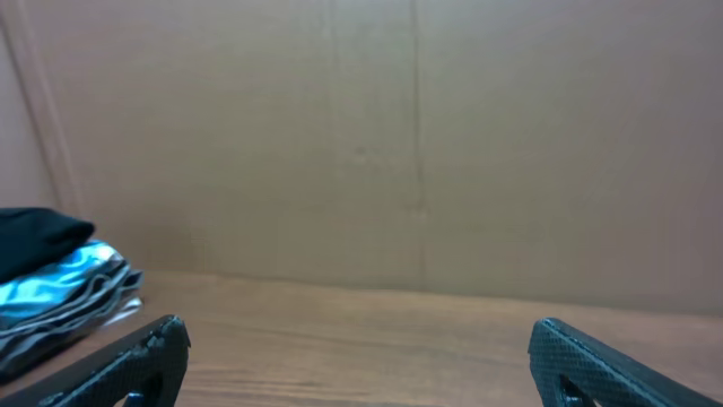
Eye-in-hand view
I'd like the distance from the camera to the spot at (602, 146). 535 millimeters.
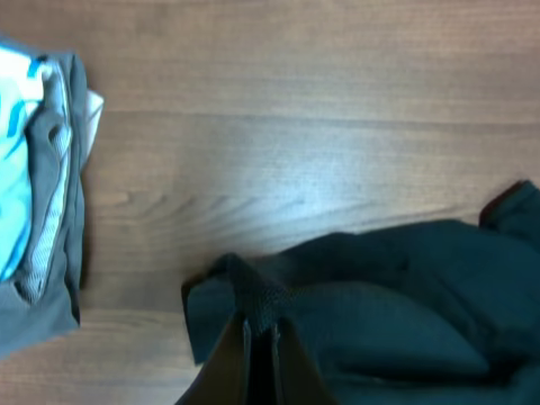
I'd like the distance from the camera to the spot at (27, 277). 305 millimeters.
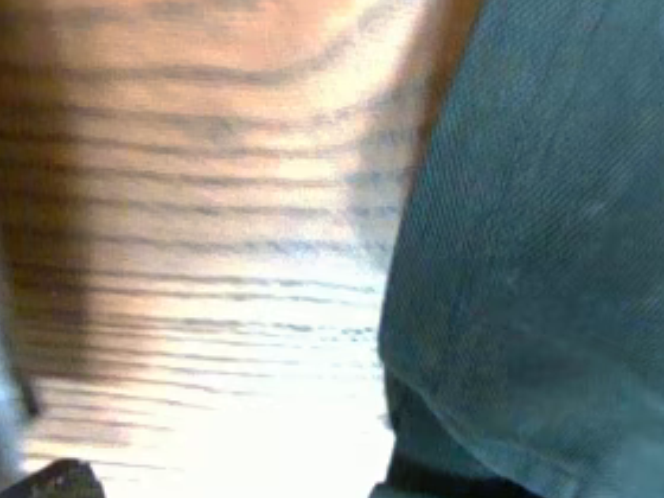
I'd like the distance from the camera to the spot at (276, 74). 152 millimeters.
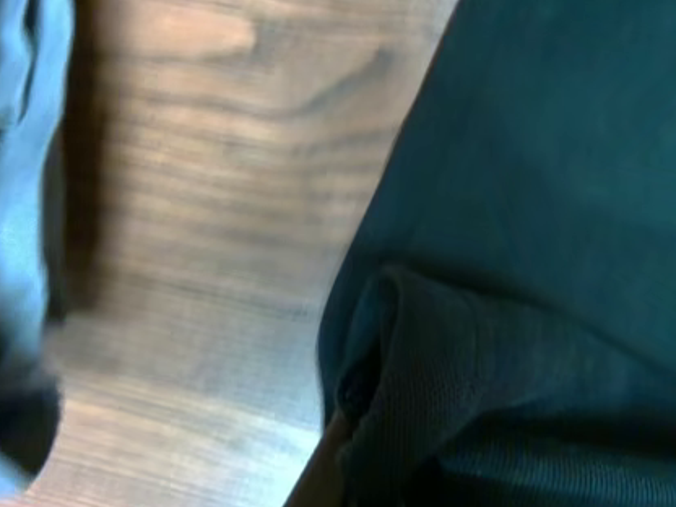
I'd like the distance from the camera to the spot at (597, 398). 147 millimeters.
